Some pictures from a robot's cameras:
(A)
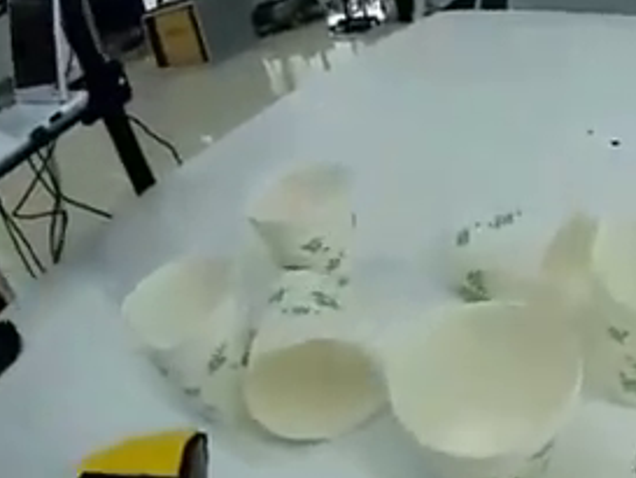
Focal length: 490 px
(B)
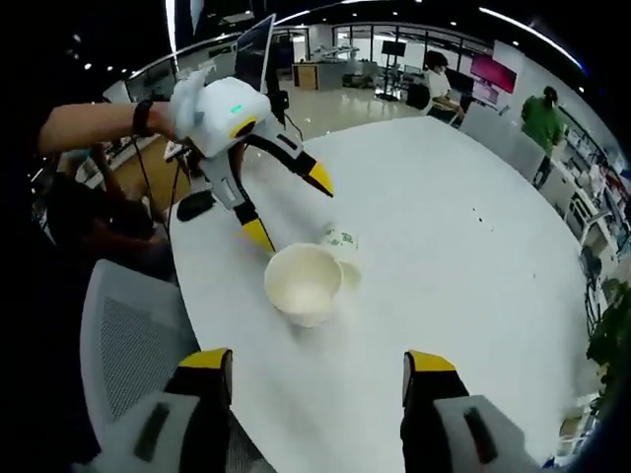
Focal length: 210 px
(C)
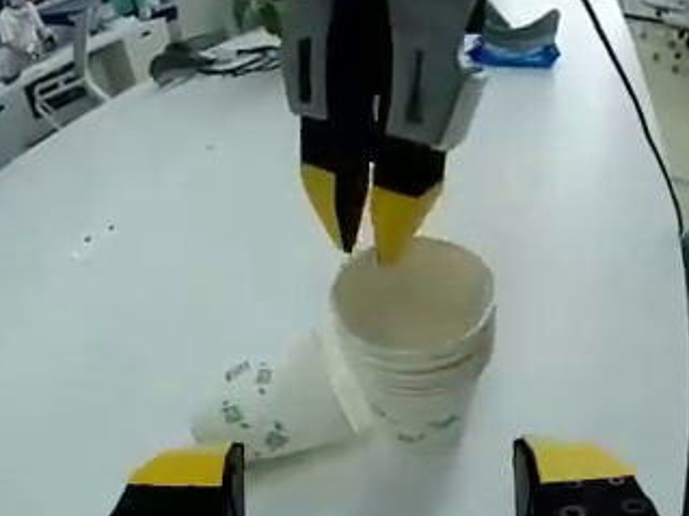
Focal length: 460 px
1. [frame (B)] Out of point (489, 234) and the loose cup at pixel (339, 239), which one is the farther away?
Of point (489, 234) and the loose cup at pixel (339, 239), the more distant from the viewpoint is point (489, 234).
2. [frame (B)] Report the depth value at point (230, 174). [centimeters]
The camera sees point (230, 174) at a depth of 19.1 cm.
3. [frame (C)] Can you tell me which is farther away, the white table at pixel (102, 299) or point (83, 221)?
From the camera's viewpoint, the farther of the white table at pixel (102, 299) and point (83, 221) is point (83, 221).
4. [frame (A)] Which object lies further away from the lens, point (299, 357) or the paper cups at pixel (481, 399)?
Comparing how far point (299, 357) and the paper cups at pixel (481, 399) are from the camera, the farther is point (299, 357).
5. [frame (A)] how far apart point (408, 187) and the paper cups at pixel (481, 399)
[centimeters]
The distance from point (408, 187) to the paper cups at pixel (481, 399) is 30.1 cm.
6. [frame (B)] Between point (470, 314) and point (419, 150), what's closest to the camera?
Comparing how far point (470, 314) and point (419, 150) are from the camera, the nearer is point (470, 314).
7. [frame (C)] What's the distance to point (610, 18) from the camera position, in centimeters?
From the lens, point (610, 18) is about 110.6 cm away.
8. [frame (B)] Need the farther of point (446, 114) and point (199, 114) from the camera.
Between point (446, 114) and point (199, 114), the more distant from the lens is point (446, 114).
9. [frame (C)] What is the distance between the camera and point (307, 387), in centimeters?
As far as I can tell, point (307, 387) is 23.3 cm from the camera.
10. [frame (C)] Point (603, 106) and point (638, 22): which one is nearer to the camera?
Looking at point (603, 106) and point (638, 22), what sits nearer the lens is point (603, 106).
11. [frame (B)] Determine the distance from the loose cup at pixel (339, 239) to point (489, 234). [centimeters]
The distance of the loose cup at pixel (339, 239) from point (489, 234) is about 36.4 cm.
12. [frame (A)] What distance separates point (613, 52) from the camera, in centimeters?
The depth at point (613, 52) is 60.8 cm.
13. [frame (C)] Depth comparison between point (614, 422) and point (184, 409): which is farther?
Ranking point (614, 422) and point (184, 409) by depth, the farther comes out as point (184, 409).
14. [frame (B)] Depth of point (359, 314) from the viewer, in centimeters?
Along the camera's viewing axis, point (359, 314) is 27.5 cm out.
